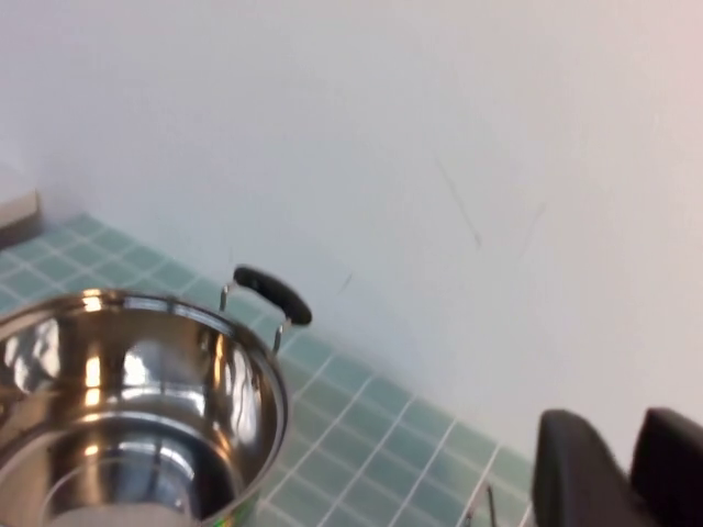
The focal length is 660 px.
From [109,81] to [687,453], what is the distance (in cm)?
75.4

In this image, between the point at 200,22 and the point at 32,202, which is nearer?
the point at 200,22

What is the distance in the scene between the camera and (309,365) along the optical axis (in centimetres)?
72.4

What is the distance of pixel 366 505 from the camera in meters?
0.597

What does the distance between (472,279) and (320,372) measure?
0.661 feet

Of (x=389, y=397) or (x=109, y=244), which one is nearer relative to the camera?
(x=389, y=397)

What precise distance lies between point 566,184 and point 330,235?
245 millimetres

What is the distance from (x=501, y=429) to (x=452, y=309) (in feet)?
0.469

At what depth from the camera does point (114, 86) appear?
0.740m

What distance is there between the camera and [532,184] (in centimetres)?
55.5

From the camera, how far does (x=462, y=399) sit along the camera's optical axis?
0.697 m

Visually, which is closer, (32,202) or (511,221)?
(511,221)

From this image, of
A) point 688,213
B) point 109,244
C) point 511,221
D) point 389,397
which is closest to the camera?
point 688,213

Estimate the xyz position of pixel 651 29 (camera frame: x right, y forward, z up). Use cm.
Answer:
(20.7, 46.0, 17.0)

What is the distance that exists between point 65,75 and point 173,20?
7.46 inches

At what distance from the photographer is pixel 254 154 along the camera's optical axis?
0.687 m

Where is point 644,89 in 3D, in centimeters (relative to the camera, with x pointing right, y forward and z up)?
(21.0, 48.0, 13.5)

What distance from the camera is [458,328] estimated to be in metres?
0.659

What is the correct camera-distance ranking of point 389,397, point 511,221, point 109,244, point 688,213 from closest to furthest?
point 688,213
point 511,221
point 389,397
point 109,244

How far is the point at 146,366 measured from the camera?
564 millimetres

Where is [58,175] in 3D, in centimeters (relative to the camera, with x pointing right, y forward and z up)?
(-37.2, 86.1, 13.2)

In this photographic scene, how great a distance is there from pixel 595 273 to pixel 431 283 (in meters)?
0.155

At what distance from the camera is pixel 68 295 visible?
514mm
